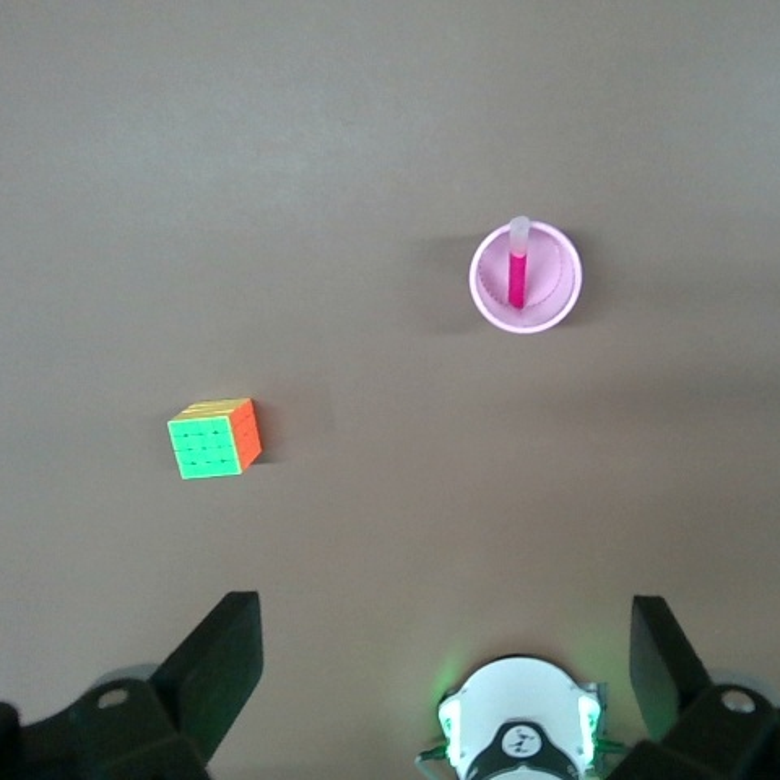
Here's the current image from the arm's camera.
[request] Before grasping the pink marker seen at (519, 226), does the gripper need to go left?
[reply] No
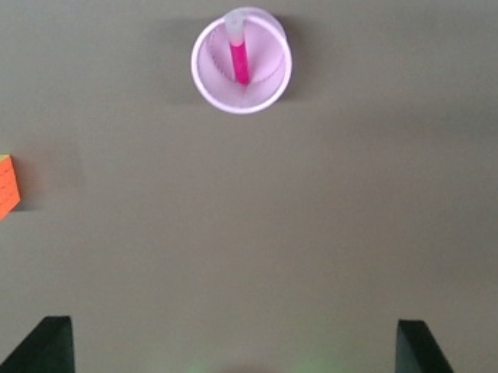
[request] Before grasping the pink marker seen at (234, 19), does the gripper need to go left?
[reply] Yes
